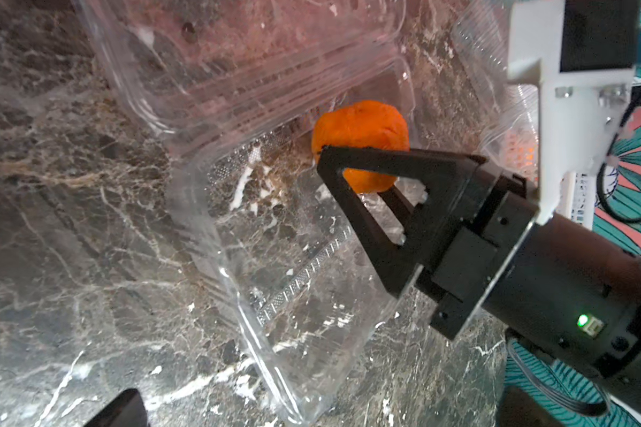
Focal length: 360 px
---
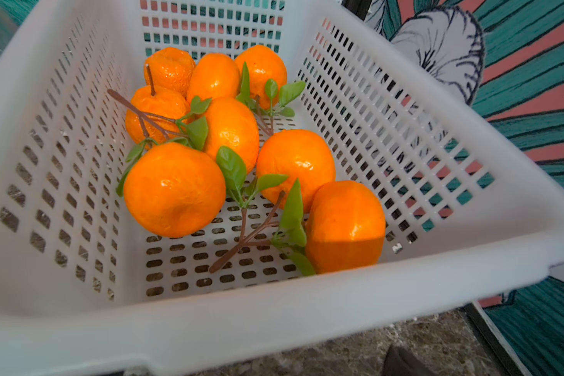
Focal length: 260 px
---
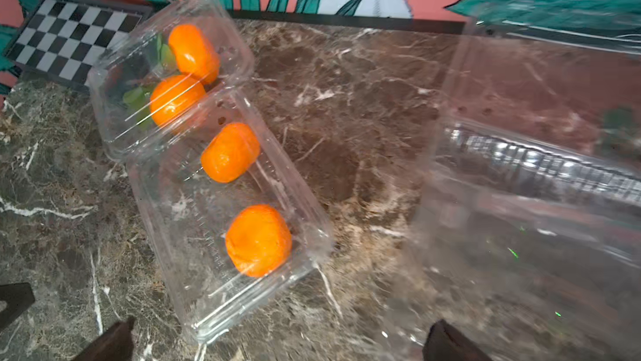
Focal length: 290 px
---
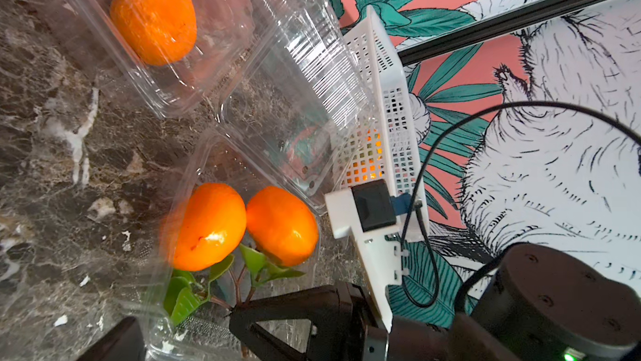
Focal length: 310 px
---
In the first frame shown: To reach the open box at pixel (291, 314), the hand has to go left.
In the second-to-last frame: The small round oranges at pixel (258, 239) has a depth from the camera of 240 millimeters.
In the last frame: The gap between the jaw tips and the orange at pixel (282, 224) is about 119 millimeters.
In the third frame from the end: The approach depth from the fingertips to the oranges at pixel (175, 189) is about 66 millimeters.
